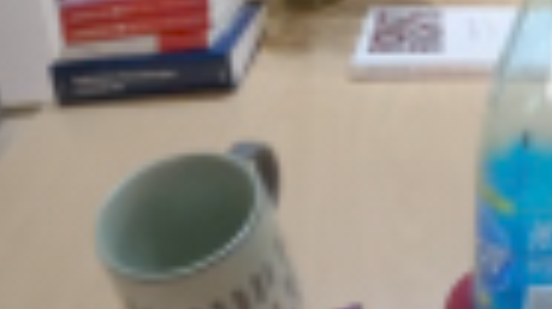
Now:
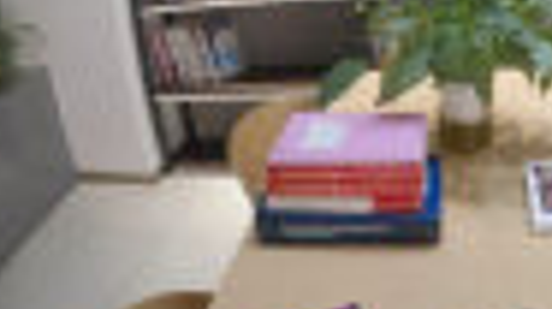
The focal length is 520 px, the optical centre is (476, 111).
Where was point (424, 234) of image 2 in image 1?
[215, 78]
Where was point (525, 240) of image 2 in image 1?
[341, 86]
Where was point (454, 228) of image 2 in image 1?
[259, 75]
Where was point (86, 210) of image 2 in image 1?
[6, 143]
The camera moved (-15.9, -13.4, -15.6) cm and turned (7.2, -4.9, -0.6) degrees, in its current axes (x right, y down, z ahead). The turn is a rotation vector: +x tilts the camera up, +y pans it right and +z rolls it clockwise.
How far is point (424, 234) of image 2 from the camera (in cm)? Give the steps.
Same point in image 1: (215, 78)
Lens distortion: too large to triangulate
Estimated depth ≈ 66.5 cm
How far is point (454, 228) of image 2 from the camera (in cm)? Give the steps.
Same point in image 1: (259, 75)
Lens distortion: too large to triangulate
Estimated depth ≈ 71.0 cm
